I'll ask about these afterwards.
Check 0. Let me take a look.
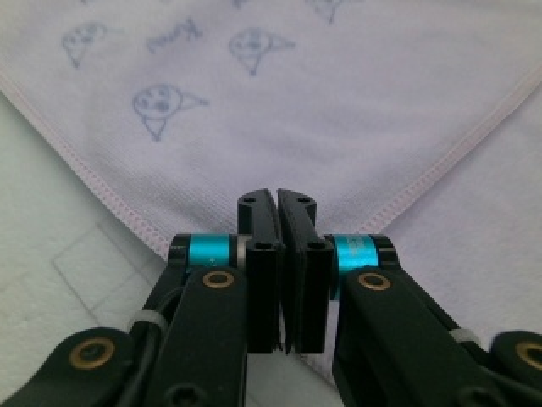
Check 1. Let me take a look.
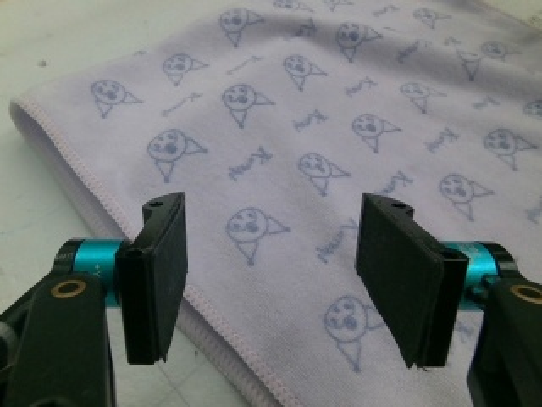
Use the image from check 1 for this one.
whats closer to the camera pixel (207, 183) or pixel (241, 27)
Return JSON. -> {"result": "pixel (207, 183)"}
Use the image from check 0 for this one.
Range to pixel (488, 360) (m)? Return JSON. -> {"result_m": 0.059}
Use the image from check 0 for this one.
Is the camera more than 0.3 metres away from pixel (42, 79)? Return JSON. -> {"result": false}
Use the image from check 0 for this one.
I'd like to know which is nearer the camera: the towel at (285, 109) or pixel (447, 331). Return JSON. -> {"result": "pixel (447, 331)"}
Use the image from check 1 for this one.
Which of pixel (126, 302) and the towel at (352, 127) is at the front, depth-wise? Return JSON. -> {"result": "pixel (126, 302)"}
